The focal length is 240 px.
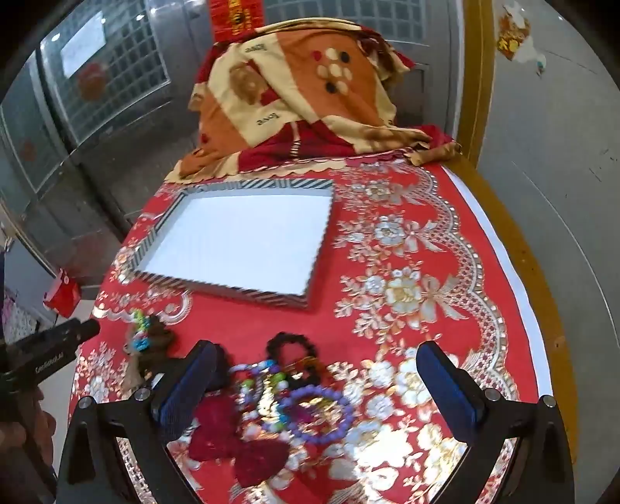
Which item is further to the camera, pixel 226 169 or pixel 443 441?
pixel 226 169

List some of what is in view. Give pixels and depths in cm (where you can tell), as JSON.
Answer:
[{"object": "dark red bow", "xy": [240, 446], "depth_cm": 18.7}, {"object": "dark bead bracelet", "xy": [291, 349]}]

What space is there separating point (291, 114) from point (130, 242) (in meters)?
0.49

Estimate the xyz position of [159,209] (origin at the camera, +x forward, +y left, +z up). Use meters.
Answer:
(0.493, 0.382, 0.164)

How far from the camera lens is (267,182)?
1.358ft

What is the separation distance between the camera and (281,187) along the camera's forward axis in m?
0.41

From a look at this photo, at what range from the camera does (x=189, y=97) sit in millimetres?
561

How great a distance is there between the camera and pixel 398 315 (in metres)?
0.27

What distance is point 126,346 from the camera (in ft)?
0.91

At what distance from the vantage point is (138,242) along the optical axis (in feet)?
1.40

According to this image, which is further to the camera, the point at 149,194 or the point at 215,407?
the point at 149,194

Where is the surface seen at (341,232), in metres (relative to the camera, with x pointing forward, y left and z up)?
(0.359, -0.044, 0.064)

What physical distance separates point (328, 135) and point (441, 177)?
27.8 centimetres

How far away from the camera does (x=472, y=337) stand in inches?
9.21

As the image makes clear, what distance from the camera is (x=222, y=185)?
1.429ft

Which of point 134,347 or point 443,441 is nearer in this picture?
point 443,441

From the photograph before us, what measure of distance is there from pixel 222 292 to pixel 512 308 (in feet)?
1.30

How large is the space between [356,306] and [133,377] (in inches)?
11.78
